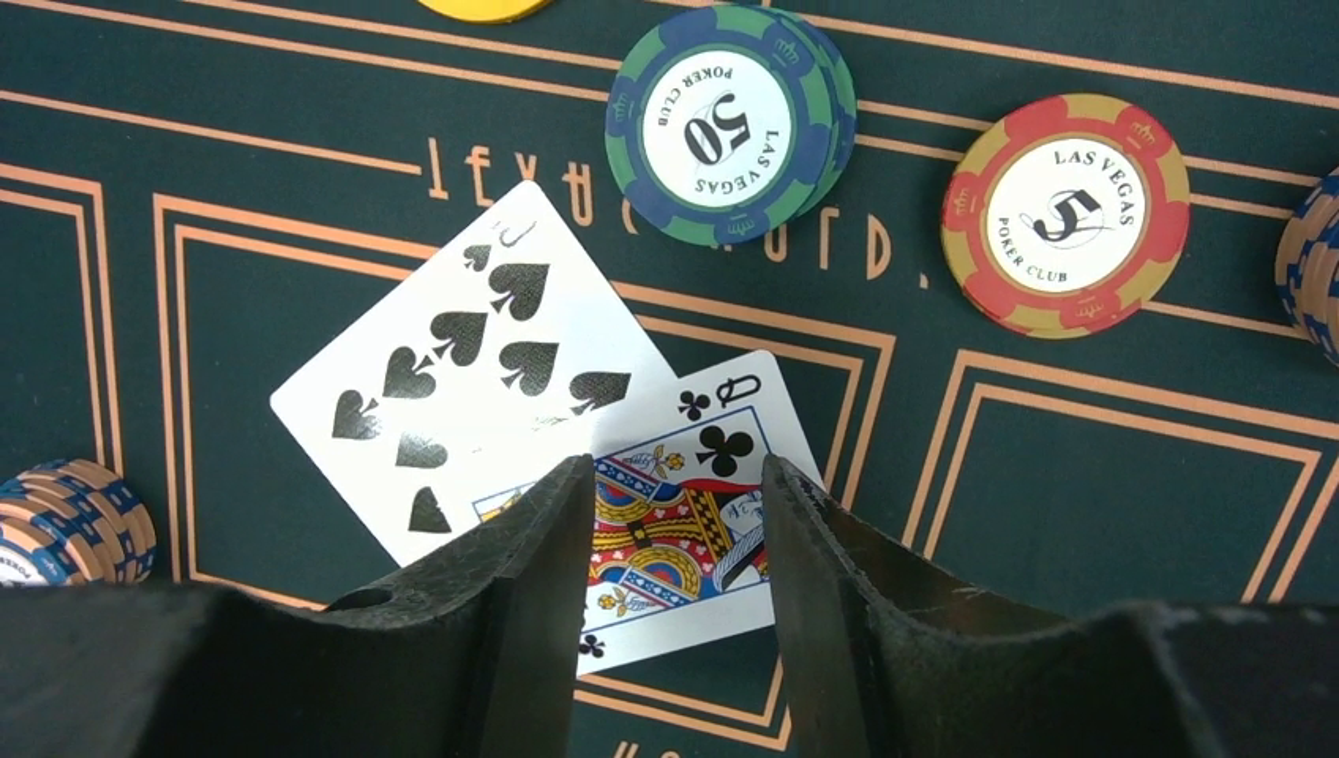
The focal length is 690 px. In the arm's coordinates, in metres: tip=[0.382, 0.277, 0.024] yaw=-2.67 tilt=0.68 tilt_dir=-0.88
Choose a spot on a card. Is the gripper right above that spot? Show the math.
Card: pixel (499, 346)
Going straight down, the gripper lands at: (680, 497)
Error right in the image ≈ -0.041 m
Error up in the image ≈ 0.034 m
Image right, in the arm's axes = (cos(yaw), sin(yaw)) = (cos(-2.67), sin(-2.67)) = (-0.891, -0.454)
Image up, in the arm's axes = (-sin(yaw), cos(yaw)) = (0.454, -0.891)
Move = error right × image right + error up × image up = -0.041 × (-0.891, -0.454) + 0.034 × (0.454, -0.891) = (0.052, -0.012) m
Target = tip + move = (0.382, 0.277) + (0.052, -0.012) = (0.434, 0.265) m
Distance to move = √(0.052² + (-0.012)²) = 0.053 m
Lined up (within 0.02 m)? 0.053 ≥ 0.02, so no
